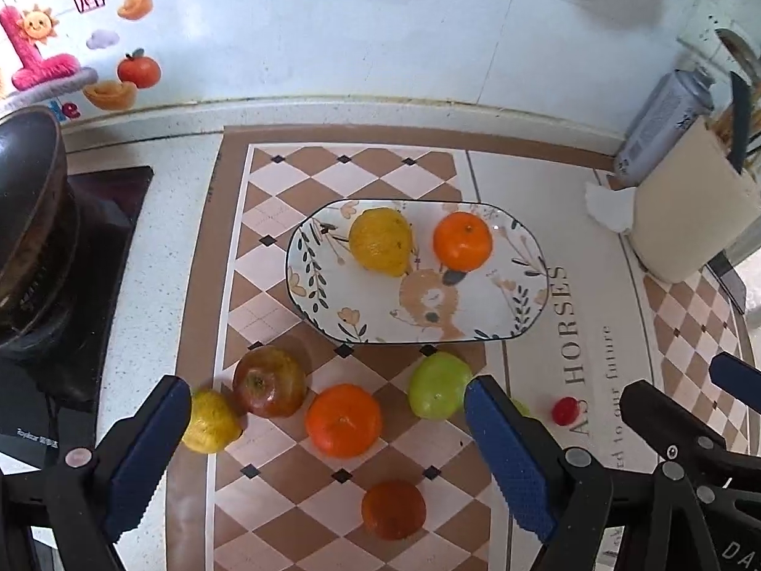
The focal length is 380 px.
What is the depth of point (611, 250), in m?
0.400
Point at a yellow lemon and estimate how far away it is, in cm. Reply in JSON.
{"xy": [380, 241], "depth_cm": 33.5}
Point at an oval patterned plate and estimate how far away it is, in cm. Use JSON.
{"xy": [477, 311], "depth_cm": 36.1}
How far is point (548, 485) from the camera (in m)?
0.062
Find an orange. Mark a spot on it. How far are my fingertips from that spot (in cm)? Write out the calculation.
Where the fingertips would meet: pixel (324, 371), depth ≈ 13.1 cm
Orange: pixel (462, 241), depth ≈ 34.7 cm
Forward = object depth - fingertip depth = 34.7 - 13.1 = 21.6 cm
Right of the fingertips ≈ 13.2 cm
Down from the fingertips ≈ -6.6 cm
Distance = sqrt(forward^2 + right^2 + down^2) = sqrt(21.6^2 + 13.2^2 + (-6.6)^2) = 26.2 cm
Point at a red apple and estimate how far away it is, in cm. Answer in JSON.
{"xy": [269, 382], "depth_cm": 28.9}
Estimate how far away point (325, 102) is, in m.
0.447
